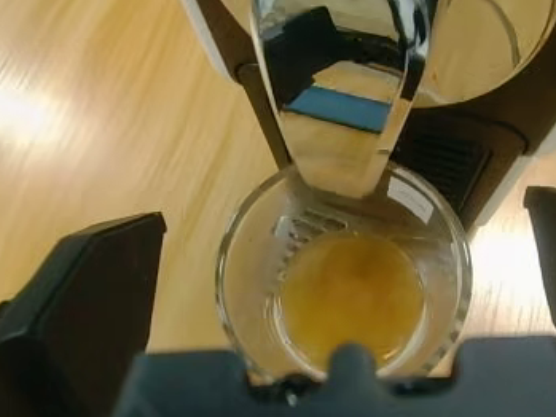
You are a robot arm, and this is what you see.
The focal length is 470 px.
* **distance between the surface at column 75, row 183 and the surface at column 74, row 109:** 4.8 cm
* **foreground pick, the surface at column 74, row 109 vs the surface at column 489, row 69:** The surface at column 489, row 69
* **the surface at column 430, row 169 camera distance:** 15.0 cm
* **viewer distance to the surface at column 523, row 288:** 22.0 cm
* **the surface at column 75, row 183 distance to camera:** 28.3 cm
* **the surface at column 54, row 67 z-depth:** 31.3 cm
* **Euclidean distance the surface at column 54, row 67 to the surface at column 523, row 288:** 29.8 cm
